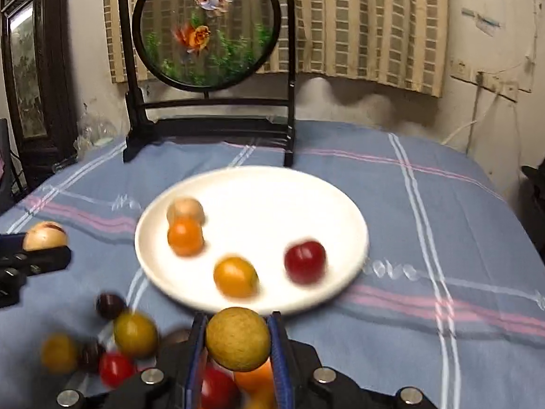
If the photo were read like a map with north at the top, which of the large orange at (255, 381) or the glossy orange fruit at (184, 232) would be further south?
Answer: the large orange
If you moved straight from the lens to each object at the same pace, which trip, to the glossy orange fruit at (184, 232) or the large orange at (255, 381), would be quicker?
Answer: the large orange
